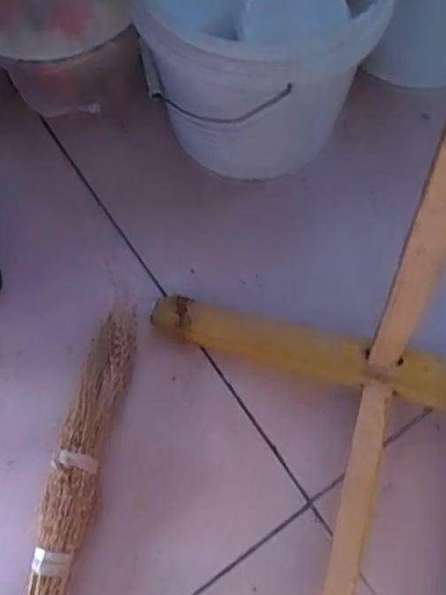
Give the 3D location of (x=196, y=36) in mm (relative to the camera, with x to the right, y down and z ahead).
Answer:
(-22, -218, 482)

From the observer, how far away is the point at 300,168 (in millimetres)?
667

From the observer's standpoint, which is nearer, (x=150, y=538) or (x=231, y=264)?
(x=150, y=538)

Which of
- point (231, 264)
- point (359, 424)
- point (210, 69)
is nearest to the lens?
point (210, 69)

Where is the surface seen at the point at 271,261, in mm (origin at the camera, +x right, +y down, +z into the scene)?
(55, -41, 656)

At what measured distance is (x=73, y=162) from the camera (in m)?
0.712

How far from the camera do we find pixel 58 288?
655 millimetres

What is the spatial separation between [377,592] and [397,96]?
0.567m

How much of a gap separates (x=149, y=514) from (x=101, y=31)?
0.505 m

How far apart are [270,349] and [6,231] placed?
335 millimetres

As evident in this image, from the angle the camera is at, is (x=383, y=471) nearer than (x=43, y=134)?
Yes

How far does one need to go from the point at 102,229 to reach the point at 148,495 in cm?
29.7

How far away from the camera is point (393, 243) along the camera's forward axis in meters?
0.638

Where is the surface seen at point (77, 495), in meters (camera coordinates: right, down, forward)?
(-0.131, 0.178, 0.539)

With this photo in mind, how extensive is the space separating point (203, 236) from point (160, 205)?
6.6cm

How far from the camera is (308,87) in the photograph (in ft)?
1.631

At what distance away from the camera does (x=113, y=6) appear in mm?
615

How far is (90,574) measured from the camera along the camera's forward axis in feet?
1.867

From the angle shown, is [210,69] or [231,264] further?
[231,264]

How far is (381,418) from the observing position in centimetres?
56.3

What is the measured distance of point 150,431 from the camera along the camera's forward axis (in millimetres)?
610

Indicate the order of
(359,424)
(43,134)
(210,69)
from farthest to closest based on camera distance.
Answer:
(43,134), (359,424), (210,69)

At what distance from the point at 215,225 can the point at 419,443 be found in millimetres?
314
